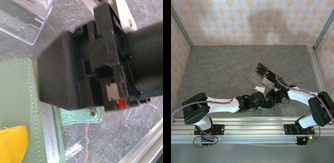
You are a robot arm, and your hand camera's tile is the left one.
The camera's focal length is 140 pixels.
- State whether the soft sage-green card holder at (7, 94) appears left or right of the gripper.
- Left.
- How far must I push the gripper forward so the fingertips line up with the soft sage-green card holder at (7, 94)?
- Around 0.020m.
